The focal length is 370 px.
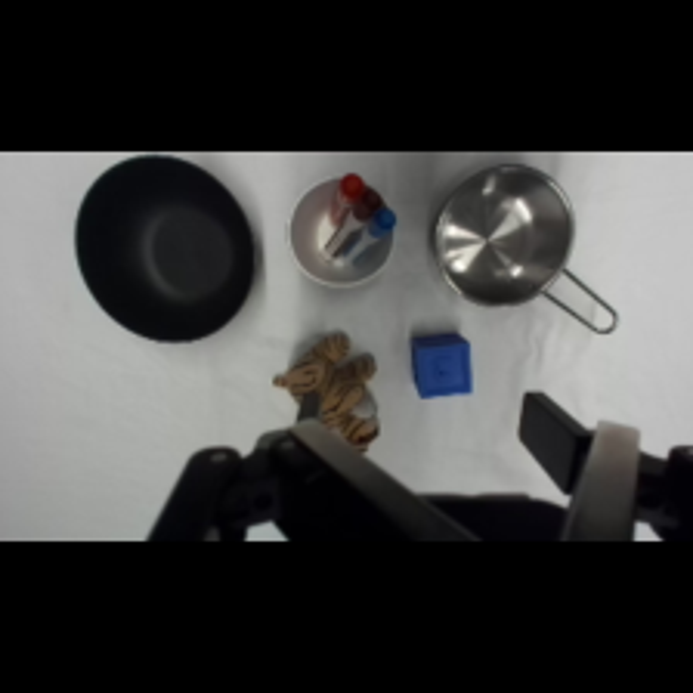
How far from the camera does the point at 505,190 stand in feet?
1.308

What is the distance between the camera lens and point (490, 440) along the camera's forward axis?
1.560 feet

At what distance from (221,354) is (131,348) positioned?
0.112 m

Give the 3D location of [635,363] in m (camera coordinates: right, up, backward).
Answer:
(0.344, -0.015, -0.447)

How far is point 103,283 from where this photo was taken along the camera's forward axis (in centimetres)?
40.1

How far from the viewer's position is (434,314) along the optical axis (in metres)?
0.440

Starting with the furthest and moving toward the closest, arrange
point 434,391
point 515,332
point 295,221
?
1. point 515,332
2. point 434,391
3. point 295,221

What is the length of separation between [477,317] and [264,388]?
0.273 metres

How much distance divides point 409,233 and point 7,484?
0.631 meters

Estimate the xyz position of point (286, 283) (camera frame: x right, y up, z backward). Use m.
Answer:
(-0.072, 0.080, -0.437)

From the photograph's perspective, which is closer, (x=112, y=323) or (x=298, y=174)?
(x=298, y=174)

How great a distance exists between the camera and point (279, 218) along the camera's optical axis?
1.380ft

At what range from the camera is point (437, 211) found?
16.31 inches

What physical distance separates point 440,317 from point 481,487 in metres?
0.234

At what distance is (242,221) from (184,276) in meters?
0.111

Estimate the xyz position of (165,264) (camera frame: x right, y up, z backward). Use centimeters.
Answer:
(-21.2, 10.1, -43.5)

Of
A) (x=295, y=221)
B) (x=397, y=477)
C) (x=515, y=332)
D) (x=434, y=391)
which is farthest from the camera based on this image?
(x=397, y=477)

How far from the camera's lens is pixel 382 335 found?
0.448 m

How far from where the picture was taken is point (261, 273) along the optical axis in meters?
0.435

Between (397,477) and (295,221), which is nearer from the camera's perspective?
(295,221)

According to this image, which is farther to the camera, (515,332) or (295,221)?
(515,332)

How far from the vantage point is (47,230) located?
433 millimetres

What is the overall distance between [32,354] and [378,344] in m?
0.433
